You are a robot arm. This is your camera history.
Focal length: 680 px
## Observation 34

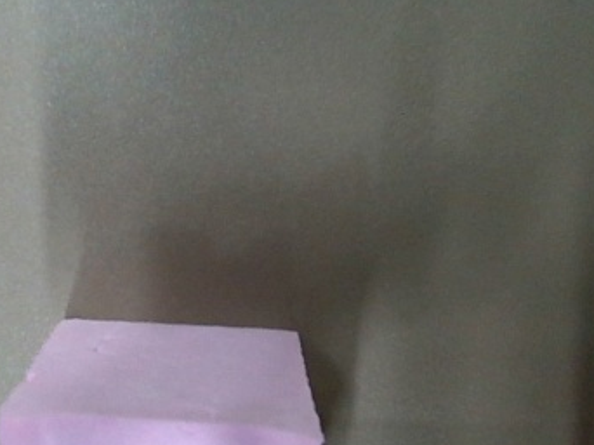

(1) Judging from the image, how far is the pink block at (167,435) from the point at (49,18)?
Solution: Looks like 4.1 inches.
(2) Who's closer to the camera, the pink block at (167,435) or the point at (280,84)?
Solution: Should be the pink block at (167,435).
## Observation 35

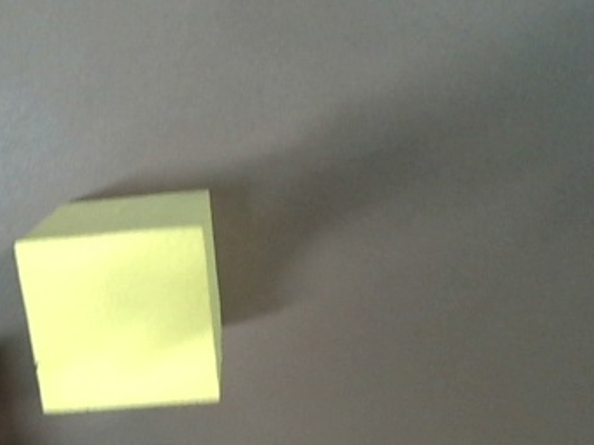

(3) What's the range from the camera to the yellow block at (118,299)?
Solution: That's 8.3 inches.
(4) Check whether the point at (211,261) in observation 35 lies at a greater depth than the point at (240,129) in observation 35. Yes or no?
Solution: no
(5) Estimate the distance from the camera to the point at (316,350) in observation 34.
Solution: About 7.1 inches.
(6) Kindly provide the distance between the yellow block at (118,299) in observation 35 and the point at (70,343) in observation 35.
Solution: It's about 0.9 inches.
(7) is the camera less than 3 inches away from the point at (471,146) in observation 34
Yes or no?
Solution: no
